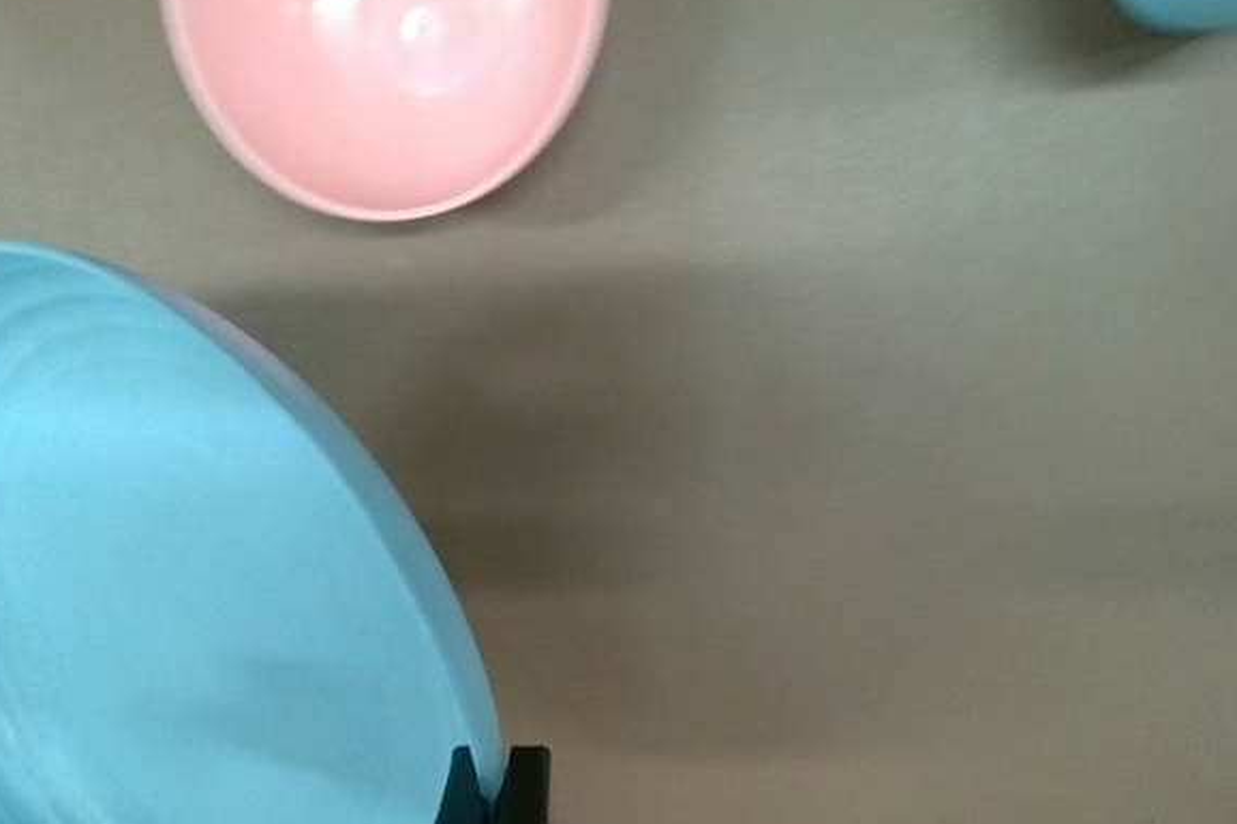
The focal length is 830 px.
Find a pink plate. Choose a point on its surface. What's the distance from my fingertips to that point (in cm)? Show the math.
Where the fingertips would meet: pixel (502, 786), depth ≈ 16.4 cm
Pink plate: pixel (384, 95), depth ≈ 29.8 cm
Forward = object depth - fingertip depth = 29.8 - 16.4 = 13.4 cm
Right of the fingertips ≈ -5.2 cm
Down from the fingertips ≈ -20.1 cm
Total distance = √(forward² + right² + down²) = √(13.4² + (-5.2)² + (-20.1)²) = 24.7 cm
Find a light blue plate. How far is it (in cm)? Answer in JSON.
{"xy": [174, 651], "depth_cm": 20.8}
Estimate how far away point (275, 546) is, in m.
0.186
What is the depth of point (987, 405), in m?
0.305
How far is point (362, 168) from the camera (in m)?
0.288
